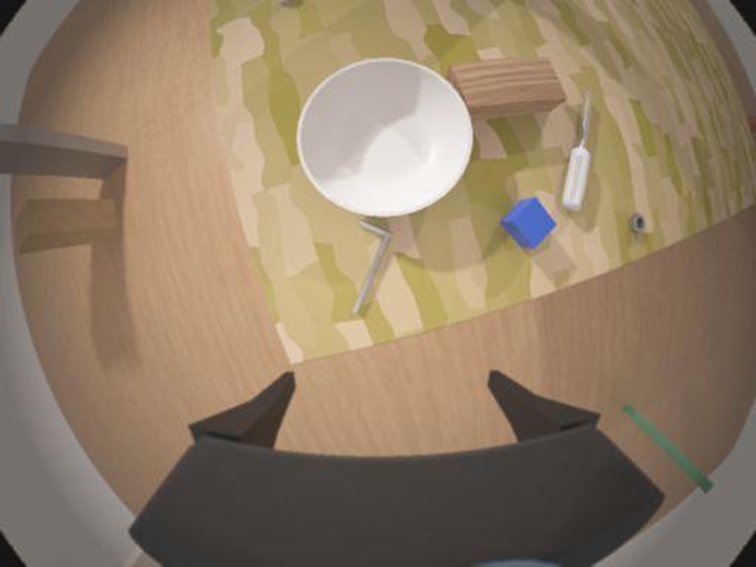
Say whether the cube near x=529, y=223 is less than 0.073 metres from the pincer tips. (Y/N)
N
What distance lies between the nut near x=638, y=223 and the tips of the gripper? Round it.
0.31 metres
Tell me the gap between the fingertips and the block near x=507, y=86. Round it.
0.23 metres
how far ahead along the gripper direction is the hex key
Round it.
0.12 metres
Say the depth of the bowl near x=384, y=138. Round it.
0.21 metres
